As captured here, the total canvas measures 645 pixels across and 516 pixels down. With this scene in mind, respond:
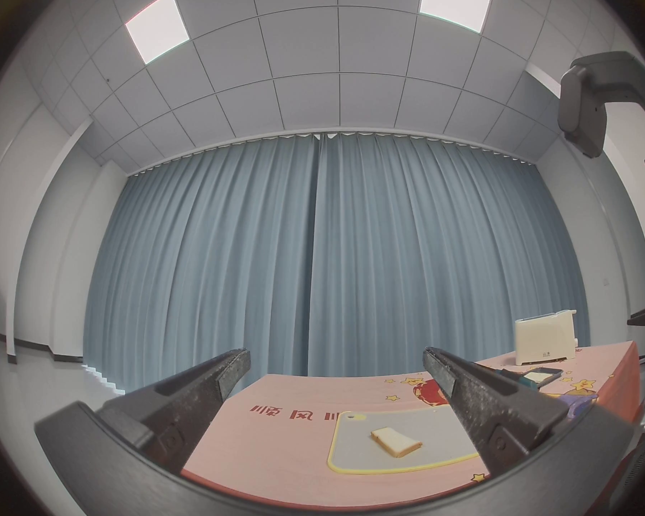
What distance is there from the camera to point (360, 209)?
1.462 metres

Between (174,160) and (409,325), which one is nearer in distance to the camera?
(409,325)

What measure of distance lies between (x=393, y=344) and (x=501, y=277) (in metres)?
1.104

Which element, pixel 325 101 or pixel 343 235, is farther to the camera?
pixel 325 101

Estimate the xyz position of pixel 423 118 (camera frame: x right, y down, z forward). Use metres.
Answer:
(1.069, -1.521, 1.573)

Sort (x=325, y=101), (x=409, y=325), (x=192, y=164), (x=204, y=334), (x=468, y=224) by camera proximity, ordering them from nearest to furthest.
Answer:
(x=409, y=325), (x=204, y=334), (x=468, y=224), (x=325, y=101), (x=192, y=164)

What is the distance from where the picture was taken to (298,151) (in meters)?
1.759

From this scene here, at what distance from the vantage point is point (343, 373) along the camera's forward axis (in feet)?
3.451

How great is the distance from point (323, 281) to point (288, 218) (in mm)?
585

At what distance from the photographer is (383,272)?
4.147 feet

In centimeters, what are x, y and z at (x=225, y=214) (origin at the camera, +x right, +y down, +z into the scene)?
(-86.2, -38.6, 154.3)

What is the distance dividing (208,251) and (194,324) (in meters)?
0.592

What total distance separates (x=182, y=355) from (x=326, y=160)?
6.912 feet

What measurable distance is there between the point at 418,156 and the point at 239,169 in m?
1.841

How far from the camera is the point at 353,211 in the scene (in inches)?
57.40

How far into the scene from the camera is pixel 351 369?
42.23 inches

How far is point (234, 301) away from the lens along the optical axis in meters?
1.296

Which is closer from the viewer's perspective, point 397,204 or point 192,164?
point 397,204

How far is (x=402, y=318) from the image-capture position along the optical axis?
3.730 feet

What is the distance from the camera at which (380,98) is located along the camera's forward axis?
4.746ft

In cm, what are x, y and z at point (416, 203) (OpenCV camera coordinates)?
(79.1, -46.2, 144.1)

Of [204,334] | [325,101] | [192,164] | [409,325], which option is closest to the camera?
[409,325]

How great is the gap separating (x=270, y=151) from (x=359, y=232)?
4.309ft
